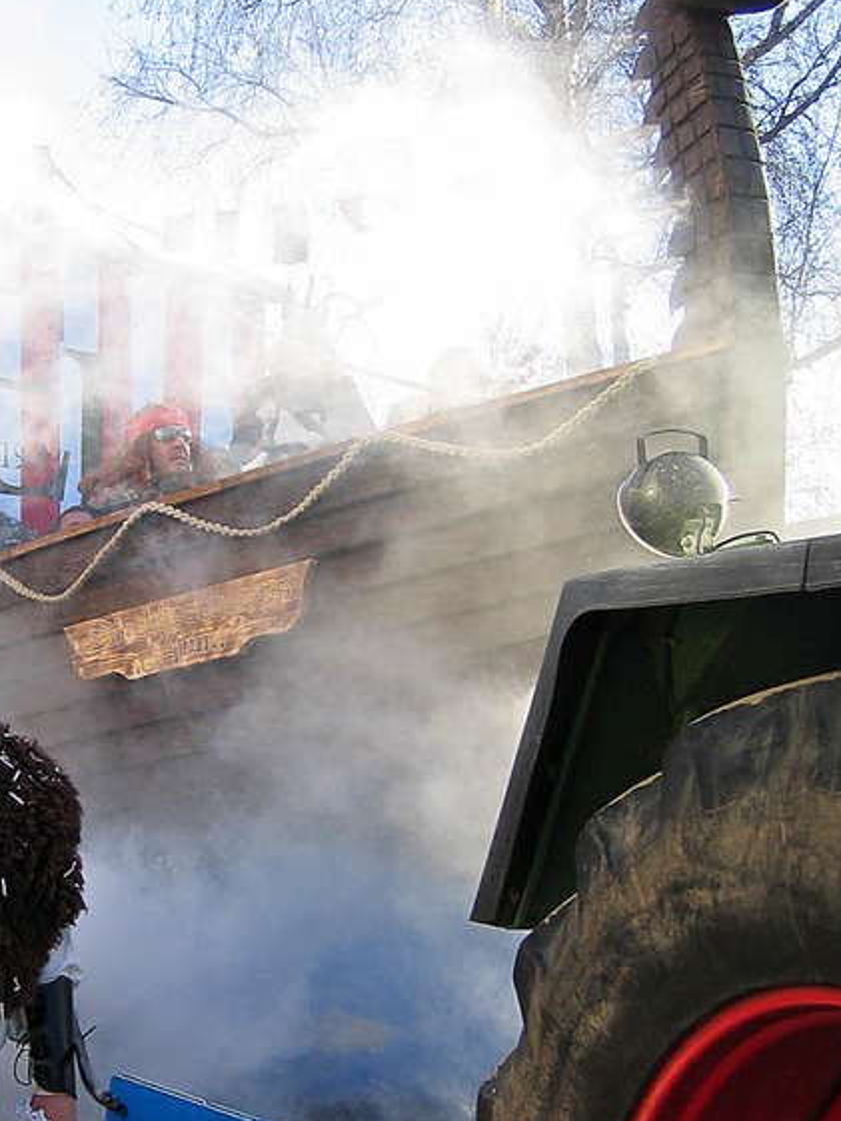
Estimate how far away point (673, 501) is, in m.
3.014
